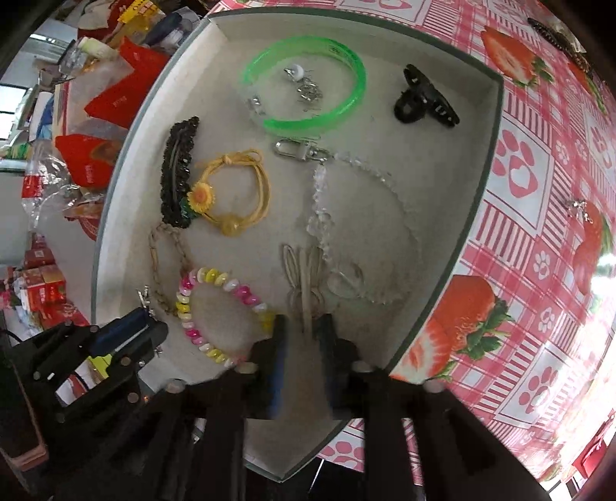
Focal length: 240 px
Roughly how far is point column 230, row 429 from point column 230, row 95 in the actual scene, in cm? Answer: 18.1 cm
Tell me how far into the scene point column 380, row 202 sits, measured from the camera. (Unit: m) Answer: 0.115 m
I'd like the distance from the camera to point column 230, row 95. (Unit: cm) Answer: 12.8 cm
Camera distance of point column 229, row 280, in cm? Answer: 13.7 cm
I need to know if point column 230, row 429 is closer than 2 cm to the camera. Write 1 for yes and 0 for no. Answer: 0
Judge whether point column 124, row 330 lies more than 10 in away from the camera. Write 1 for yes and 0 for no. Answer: 0
